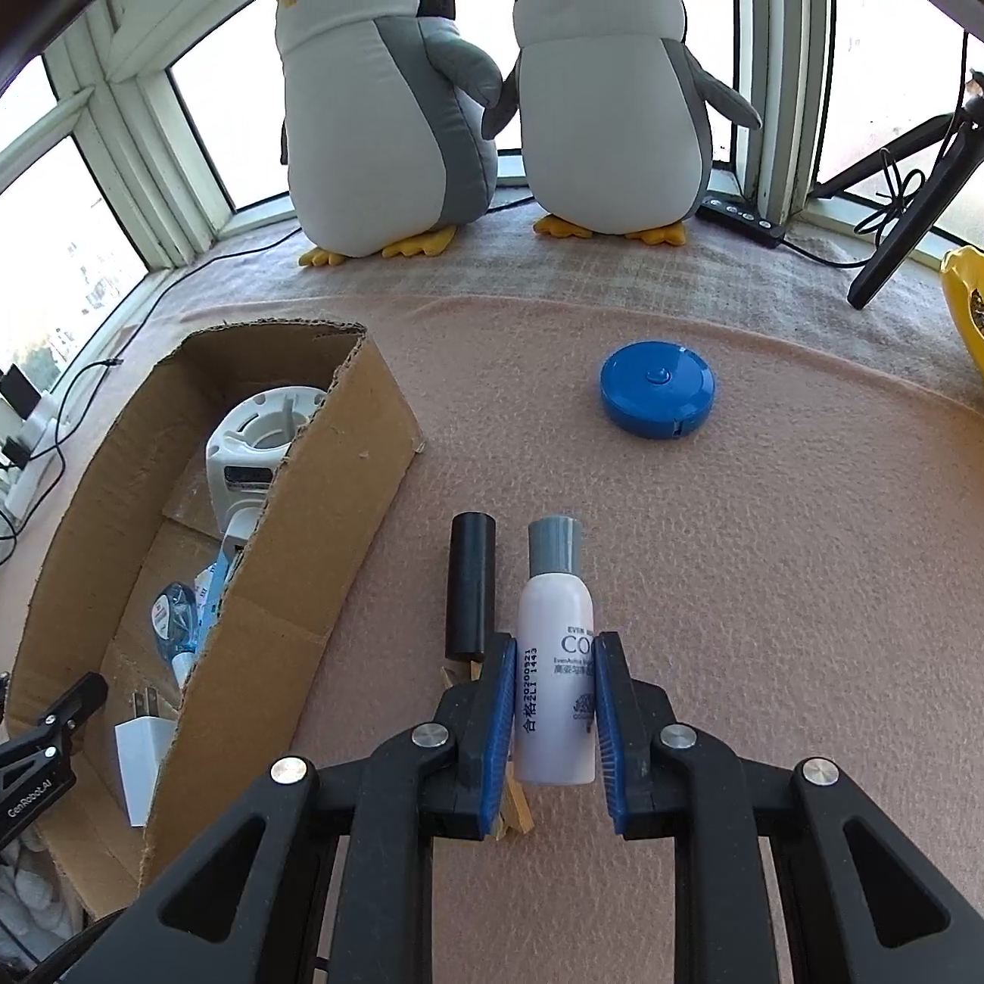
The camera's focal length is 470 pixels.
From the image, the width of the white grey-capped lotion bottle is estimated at 0.018 m.
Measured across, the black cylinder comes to 0.016 m.
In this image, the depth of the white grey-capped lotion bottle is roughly 0.104 m.
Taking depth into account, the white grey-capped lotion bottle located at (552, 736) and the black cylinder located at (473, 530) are 0.081 m apart.
